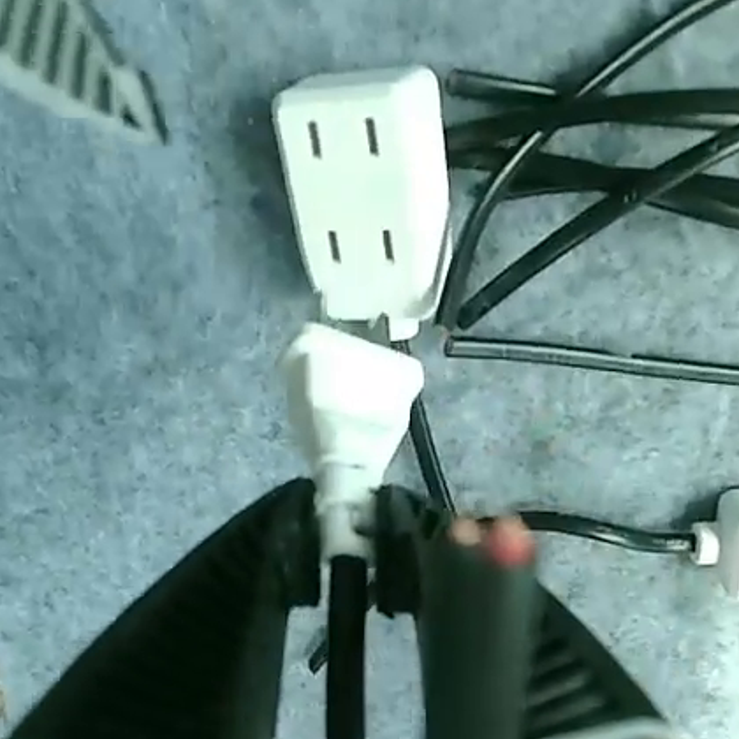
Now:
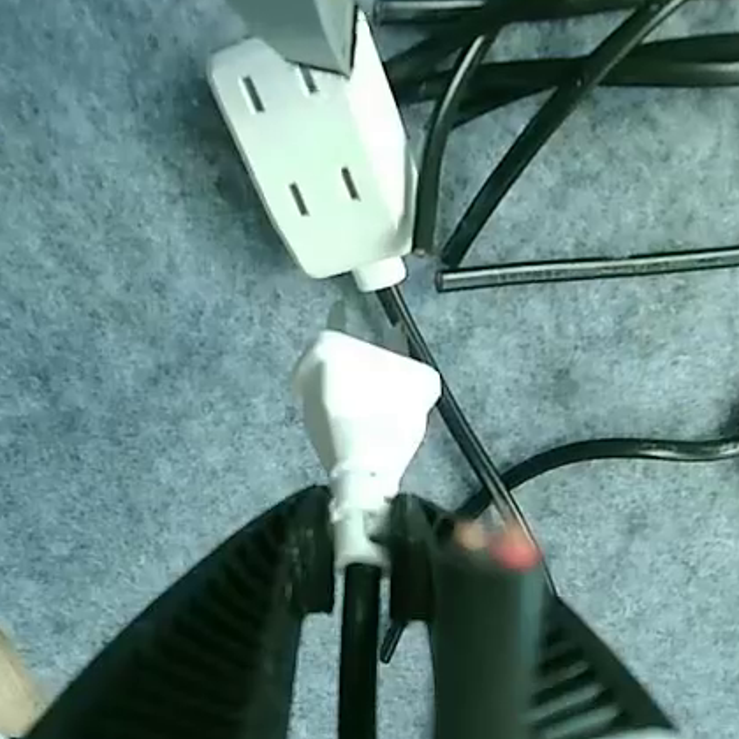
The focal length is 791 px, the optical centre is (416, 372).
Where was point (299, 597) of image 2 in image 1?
on the gripper
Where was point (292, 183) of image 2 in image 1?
[331, 231]
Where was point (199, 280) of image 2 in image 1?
[214, 287]
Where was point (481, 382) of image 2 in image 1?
[463, 437]
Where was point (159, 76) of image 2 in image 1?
[220, 86]
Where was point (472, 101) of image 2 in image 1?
[520, 182]
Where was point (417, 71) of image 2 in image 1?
[475, 144]
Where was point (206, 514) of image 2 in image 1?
[171, 505]
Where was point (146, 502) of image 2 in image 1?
[116, 482]
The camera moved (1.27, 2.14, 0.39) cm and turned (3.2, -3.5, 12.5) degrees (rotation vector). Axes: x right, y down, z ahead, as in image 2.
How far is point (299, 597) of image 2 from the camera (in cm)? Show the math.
In image 1: it moves with the camera, so can't triangulate
Depth by eye ≈ 11.1 cm
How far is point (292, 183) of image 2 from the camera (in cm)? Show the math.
In image 1: (331, 231)
Lens distortion: small
Corrected for the turn = (331, 231) rotated by (-3.2, 3.5, -12.5) degrees = (356, 293)
Parallax in y = 293 - 183 = 110 px
Pixels from centre = 293 - 372 = -79 px
Depth = (focal length * move down - pixels from centre * move ahead) / parallax = (791 * 2.14 - (-79) * 0.39) / 110 = (1692.74 - (-30.81)) / 110 = 1723.55 / 110 = 15.7 cm
